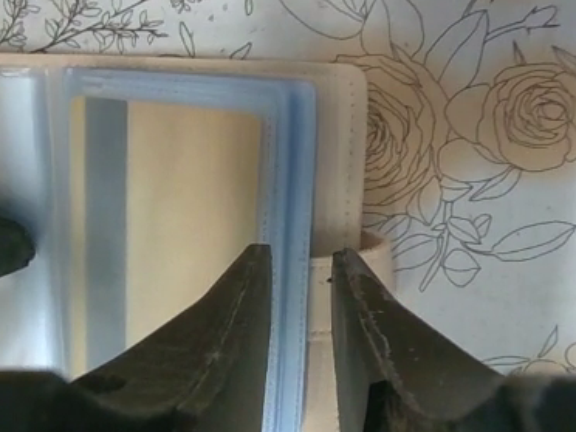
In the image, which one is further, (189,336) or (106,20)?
(106,20)

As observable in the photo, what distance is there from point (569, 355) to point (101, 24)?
0.487 ft

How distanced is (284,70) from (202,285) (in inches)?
2.32

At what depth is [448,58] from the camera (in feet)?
0.52

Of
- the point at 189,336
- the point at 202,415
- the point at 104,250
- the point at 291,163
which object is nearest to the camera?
the point at 202,415

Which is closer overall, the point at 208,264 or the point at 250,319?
the point at 250,319

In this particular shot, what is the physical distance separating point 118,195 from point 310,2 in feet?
0.23

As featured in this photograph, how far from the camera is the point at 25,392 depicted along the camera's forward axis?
34 millimetres

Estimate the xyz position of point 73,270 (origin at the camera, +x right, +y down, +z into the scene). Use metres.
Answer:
(-0.060, 0.015, 0.190)

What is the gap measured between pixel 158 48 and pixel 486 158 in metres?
0.09

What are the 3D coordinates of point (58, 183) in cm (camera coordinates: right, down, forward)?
(-6.3, -0.9, 18.6)

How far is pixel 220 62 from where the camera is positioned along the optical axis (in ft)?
0.56

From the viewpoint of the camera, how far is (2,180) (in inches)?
7.56

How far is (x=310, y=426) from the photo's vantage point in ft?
0.62

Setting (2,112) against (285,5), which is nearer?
(285,5)

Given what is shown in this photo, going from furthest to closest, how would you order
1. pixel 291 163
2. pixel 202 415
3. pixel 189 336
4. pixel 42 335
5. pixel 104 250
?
pixel 42 335, pixel 104 250, pixel 291 163, pixel 189 336, pixel 202 415

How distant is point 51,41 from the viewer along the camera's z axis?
0.18 m

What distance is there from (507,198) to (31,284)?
137 mm

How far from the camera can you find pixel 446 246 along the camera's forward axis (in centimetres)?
16.9

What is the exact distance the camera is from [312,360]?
179 mm

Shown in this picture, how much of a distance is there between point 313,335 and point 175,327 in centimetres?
8.0

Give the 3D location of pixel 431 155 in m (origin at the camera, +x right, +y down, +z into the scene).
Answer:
(0.035, -0.015, 0.164)

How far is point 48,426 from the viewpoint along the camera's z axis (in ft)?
0.12
